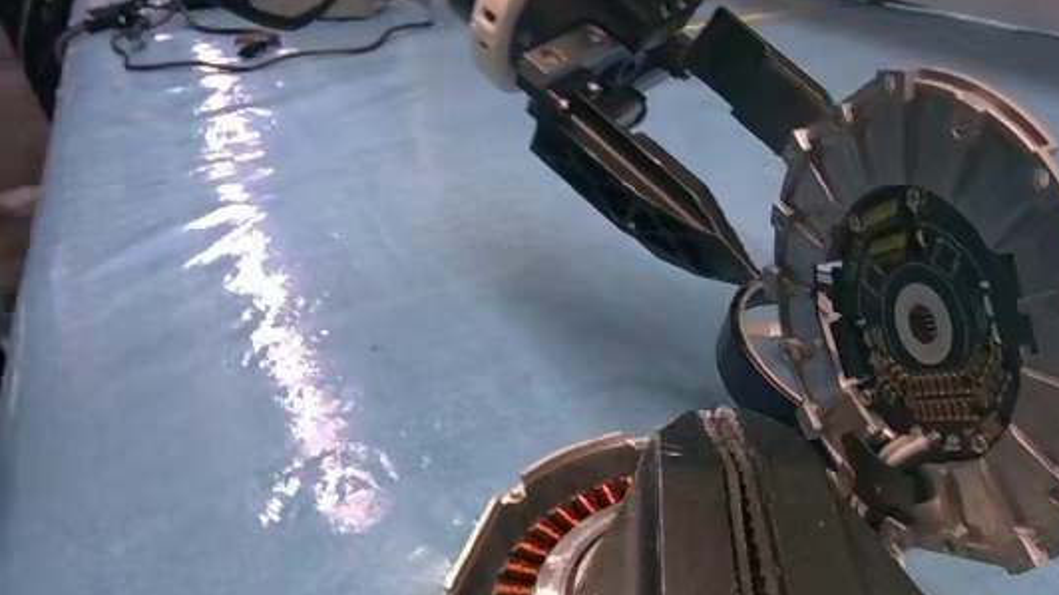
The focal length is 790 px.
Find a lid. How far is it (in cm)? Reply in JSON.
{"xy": [950, 285], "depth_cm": 12.4}
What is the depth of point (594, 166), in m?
0.219
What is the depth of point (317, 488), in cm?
23.3
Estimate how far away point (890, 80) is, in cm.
11.9
